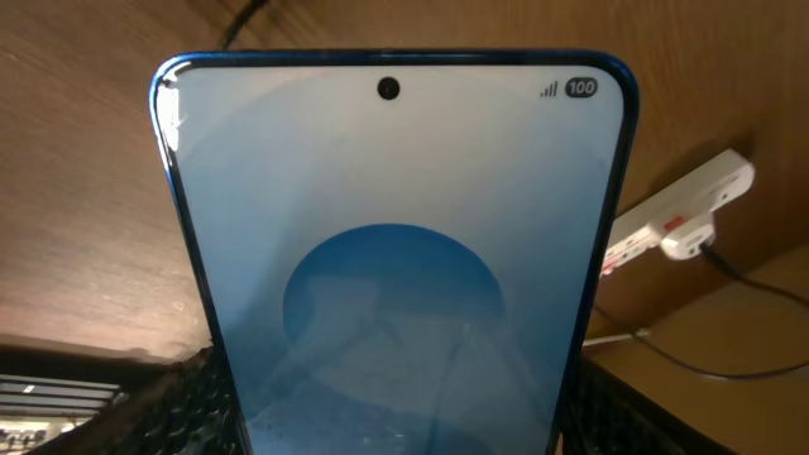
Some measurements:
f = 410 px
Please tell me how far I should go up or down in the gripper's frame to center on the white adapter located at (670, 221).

You'd move 9.4 centimeters down.

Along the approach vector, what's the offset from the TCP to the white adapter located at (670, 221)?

That'd be 28.3 centimeters.

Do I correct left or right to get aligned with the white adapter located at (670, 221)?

The white adapter located at (670, 221)? right.

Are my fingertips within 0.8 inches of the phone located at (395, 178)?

no

